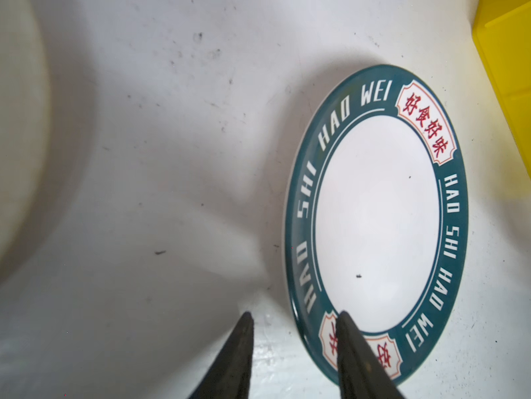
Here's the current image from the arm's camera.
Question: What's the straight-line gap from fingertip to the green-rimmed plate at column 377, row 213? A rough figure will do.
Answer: about 9 centimetres

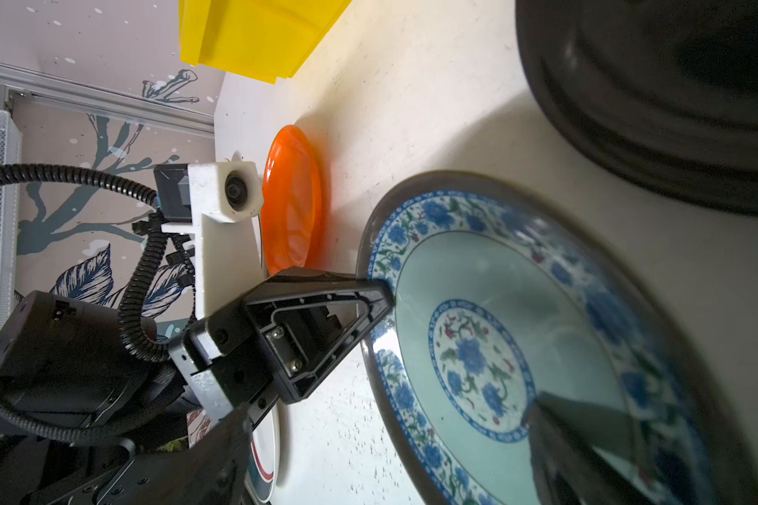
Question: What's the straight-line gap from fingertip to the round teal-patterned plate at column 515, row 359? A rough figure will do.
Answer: about 5 centimetres

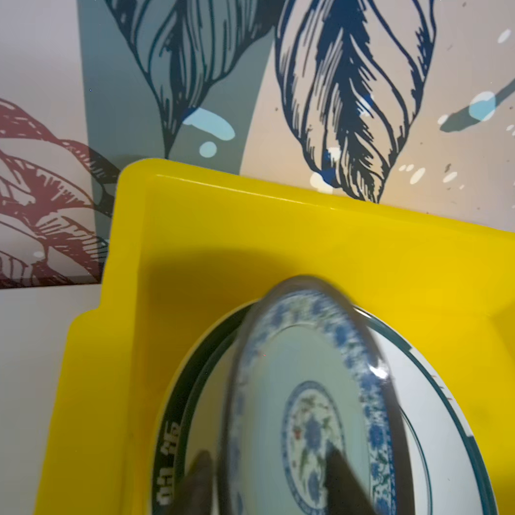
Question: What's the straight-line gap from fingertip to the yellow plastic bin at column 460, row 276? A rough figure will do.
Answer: about 24 centimetres

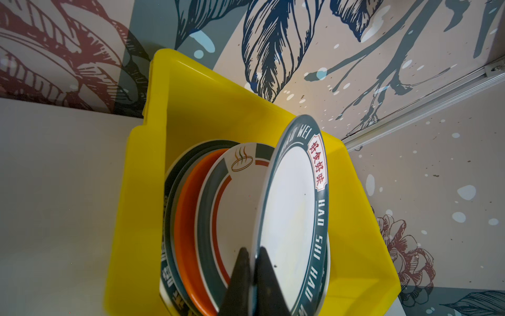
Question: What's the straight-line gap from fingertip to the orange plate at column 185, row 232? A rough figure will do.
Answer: about 8 centimetres

